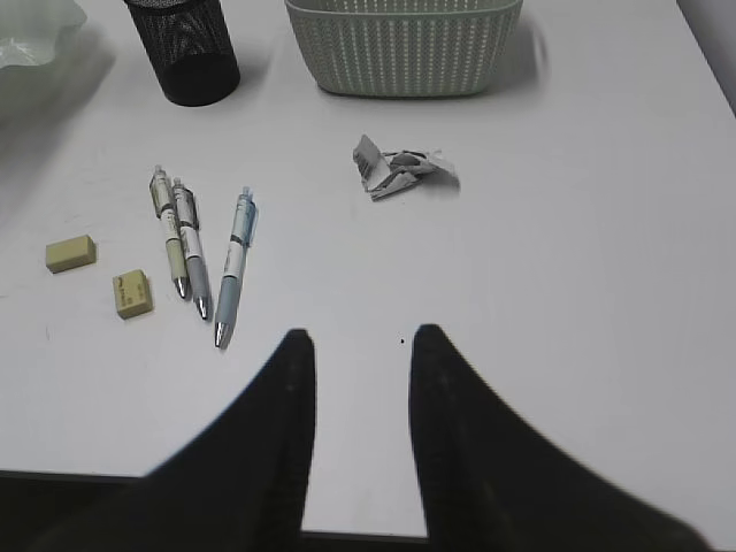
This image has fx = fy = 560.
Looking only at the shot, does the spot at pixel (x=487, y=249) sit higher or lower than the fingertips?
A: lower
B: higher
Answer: B
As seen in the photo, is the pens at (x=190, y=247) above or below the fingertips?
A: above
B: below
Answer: A
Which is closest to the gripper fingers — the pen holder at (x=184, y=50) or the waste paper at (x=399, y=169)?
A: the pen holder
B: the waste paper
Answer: B
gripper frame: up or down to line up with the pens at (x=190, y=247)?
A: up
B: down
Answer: B
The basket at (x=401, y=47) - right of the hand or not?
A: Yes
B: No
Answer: A
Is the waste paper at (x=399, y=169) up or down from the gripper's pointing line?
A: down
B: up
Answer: A
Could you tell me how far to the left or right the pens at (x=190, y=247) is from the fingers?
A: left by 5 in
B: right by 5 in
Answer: A
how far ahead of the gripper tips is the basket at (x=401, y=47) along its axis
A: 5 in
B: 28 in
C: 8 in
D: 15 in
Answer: D
